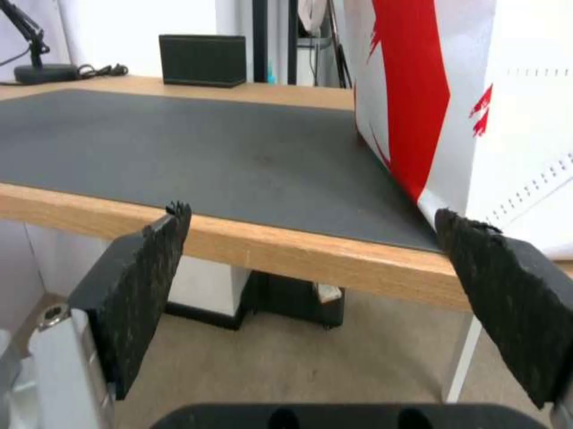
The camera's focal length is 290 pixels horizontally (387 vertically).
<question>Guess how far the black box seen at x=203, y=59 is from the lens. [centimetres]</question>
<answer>From where the picture was taken, the black box seen at x=203, y=59 is about 74.7 centimetres away.</answer>
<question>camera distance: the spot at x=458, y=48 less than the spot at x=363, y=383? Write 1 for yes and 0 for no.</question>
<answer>1</answer>
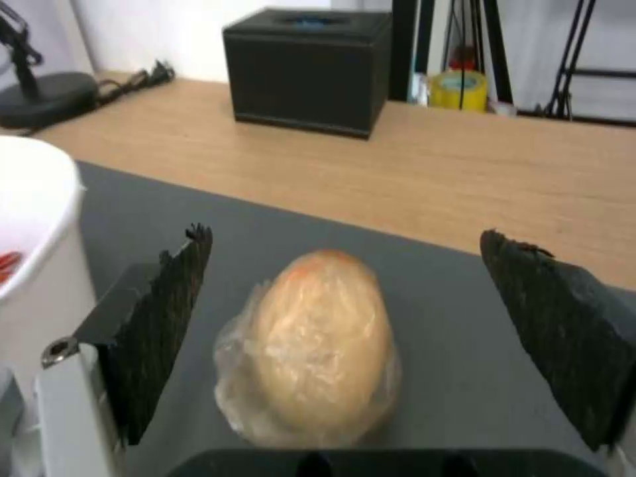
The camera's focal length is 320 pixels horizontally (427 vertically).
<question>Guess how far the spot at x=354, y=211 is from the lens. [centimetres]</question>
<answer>From where the picture was taken, the spot at x=354, y=211 is about 30.9 centimetres away.</answer>
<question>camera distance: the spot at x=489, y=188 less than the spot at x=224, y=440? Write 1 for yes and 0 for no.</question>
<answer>0</answer>
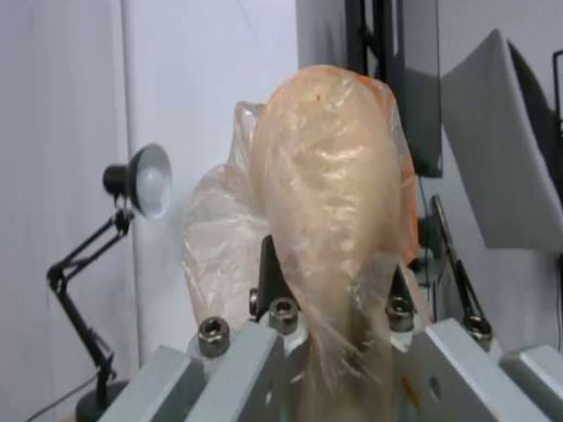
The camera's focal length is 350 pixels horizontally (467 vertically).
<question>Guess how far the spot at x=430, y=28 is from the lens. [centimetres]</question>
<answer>From where the picture was taken, the spot at x=430, y=28 is about 128.9 centimetres away.</answer>
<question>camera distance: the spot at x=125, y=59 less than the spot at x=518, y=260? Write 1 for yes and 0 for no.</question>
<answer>1</answer>
